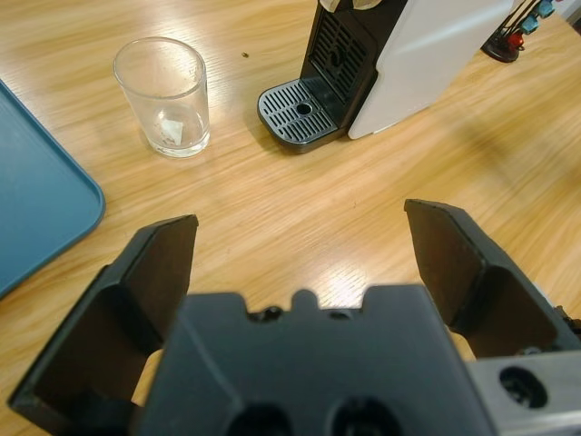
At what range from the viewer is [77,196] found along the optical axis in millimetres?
251

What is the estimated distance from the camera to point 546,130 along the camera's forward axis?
46.3 centimetres

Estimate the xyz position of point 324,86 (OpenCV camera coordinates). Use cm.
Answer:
(3.2, -16.8, 30.6)

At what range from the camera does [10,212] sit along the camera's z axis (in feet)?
0.765

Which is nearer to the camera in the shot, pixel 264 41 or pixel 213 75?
pixel 213 75

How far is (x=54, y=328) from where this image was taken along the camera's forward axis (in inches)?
8.39

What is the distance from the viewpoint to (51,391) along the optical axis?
0.174 ft

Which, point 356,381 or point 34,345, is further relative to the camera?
point 34,345

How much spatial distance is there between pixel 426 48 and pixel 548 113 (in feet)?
1.358

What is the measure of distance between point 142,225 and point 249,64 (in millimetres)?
254

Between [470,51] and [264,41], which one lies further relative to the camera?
[264,41]

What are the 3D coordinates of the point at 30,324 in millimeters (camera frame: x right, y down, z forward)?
(-214, 72, 211)

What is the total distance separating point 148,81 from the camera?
26.7 cm

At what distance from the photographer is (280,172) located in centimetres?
31.2

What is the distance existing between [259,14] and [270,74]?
12.0 cm

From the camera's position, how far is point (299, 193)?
0.308 metres

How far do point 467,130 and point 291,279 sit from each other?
363 mm
